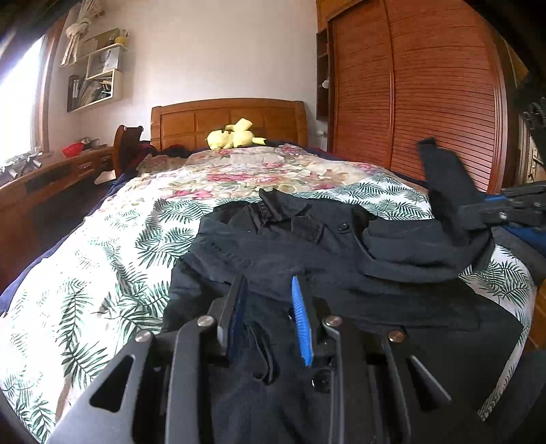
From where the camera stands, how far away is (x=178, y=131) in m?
1.606

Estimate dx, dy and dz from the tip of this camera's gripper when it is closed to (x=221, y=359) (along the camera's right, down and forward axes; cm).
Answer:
(-1.8, 1.4, -6.6)

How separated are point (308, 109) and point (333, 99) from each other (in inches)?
18.41

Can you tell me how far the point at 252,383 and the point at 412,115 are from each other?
1298 mm

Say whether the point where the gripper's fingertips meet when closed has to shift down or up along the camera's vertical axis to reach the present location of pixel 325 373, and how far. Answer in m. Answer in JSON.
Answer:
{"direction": "down", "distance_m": 0.103}

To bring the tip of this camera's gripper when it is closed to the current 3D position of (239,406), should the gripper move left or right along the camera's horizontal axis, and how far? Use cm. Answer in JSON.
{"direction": "left", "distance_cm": 2.6}

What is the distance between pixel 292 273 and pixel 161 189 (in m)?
0.772

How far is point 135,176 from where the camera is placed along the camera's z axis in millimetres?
1110

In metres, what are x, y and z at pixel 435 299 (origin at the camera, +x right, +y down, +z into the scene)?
(0.237, 0.105, 0.220)

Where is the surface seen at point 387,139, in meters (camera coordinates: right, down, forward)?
(0.728, -0.549, 1.085)

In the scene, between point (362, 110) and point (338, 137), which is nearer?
point (362, 110)

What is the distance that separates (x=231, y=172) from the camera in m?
1.114

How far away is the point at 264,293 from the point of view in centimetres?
28.2

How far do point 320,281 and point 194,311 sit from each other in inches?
7.35

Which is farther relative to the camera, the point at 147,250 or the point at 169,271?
the point at 147,250

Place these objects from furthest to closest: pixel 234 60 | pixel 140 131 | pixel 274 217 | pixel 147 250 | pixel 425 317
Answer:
pixel 234 60
pixel 140 131
pixel 274 217
pixel 147 250
pixel 425 317

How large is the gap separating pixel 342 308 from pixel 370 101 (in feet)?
4.738

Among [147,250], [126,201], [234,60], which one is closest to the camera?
[147,250]

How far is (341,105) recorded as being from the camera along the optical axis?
1.477 metres

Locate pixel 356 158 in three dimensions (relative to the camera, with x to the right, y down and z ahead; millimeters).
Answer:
(645, -515, 1435)

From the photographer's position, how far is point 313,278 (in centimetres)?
31.1

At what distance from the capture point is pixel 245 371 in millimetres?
160

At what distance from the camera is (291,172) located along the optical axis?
3.451 ft

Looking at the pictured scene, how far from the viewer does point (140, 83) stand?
1.348m

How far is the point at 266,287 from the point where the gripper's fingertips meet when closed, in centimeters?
17.3

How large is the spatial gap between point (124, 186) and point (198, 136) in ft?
3.228

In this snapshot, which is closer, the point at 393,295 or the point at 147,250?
the point at 393,295
